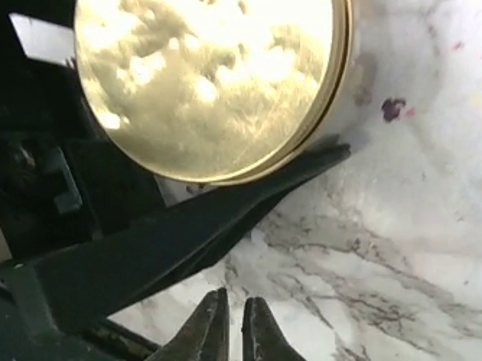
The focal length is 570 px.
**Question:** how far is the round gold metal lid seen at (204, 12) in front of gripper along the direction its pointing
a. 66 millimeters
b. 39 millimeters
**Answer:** a. 66 millimeters

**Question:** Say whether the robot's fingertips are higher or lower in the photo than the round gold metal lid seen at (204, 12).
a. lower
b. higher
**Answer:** a. lower

